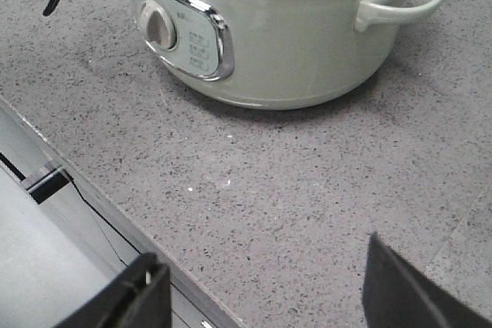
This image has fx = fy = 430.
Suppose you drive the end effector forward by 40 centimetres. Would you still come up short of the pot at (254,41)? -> No
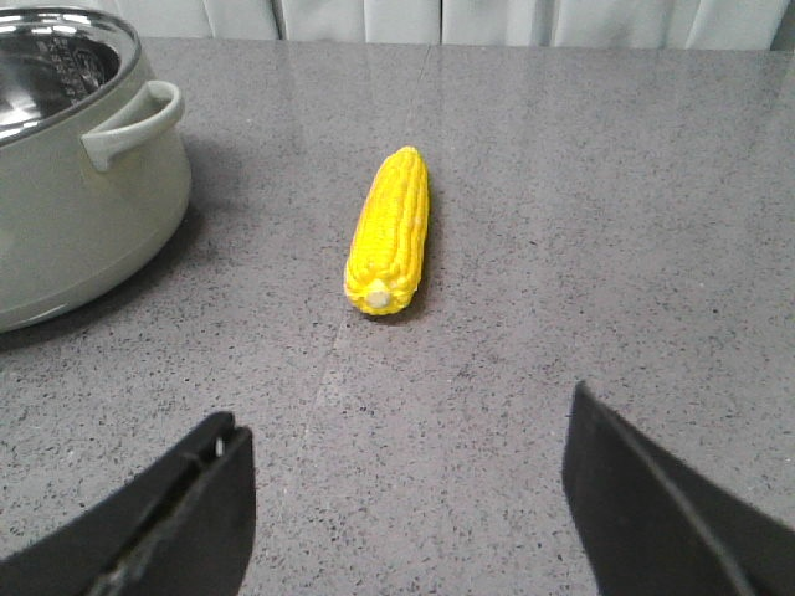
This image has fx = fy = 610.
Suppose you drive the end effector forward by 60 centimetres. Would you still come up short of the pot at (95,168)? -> No
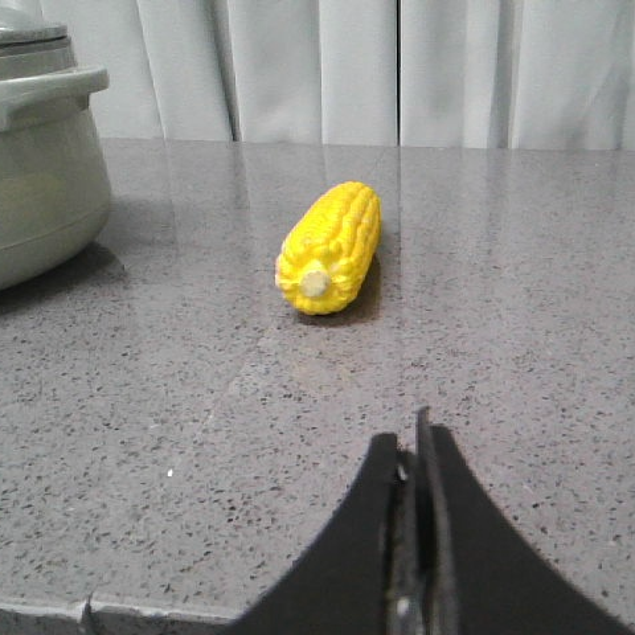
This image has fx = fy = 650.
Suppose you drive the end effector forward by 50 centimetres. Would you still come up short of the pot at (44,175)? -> No
